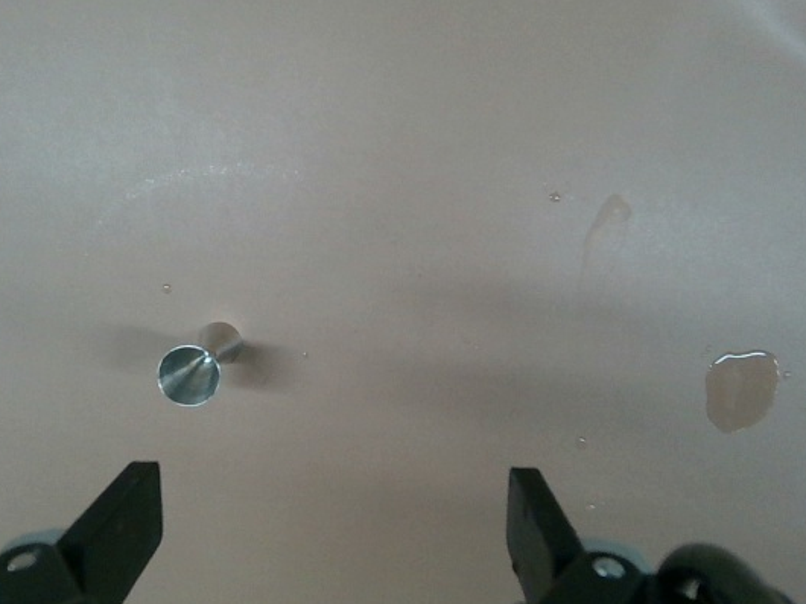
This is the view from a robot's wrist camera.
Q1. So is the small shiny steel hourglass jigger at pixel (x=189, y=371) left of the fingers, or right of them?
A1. left

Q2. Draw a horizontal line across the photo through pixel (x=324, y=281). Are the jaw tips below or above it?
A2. below

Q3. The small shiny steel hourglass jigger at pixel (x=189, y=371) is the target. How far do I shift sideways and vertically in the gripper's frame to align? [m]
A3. left 0.131 m; down 0.040 m

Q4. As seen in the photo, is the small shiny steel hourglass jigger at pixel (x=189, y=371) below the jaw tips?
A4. no

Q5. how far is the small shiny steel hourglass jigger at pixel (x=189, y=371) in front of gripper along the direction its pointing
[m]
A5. 0.290 m

